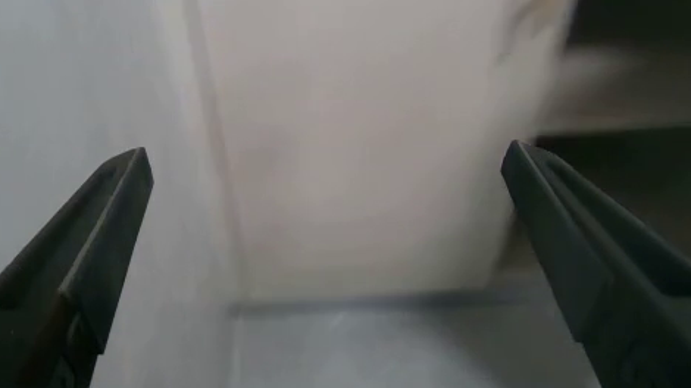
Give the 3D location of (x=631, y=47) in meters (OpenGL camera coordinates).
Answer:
(0.332, 0.172, -0.592)

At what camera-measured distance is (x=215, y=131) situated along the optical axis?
1.932 ft

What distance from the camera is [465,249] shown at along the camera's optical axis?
0.778 meters

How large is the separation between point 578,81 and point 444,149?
0.578 ft

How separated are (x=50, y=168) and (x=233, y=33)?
31.8 centimetres

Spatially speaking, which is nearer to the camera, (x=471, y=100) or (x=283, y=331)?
(x=471, y=100)

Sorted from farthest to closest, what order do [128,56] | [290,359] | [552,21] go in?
[290,359] → [552,21] → [128,56]

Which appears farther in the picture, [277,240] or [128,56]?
[277,240]

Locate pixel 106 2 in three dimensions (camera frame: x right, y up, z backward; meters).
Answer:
(-0.175, 0.141, -0.330)

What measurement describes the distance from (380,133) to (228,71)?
20.5 centimetres

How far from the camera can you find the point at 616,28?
574mm

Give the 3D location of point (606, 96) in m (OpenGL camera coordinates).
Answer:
(0.324, 0.123, -0.633)

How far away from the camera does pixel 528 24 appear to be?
21.95 inches

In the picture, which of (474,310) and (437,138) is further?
(474,310)

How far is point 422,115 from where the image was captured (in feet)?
2.010

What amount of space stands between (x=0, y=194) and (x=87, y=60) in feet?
0.420

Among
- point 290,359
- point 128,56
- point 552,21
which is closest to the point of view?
point 128,56

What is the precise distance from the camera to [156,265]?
0.427 meters

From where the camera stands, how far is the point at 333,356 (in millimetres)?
836

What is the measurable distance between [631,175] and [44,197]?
29.39 inches

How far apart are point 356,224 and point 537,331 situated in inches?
17.08

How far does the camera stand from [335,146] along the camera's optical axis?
2.048ft

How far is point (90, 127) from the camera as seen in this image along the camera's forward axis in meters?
0.290
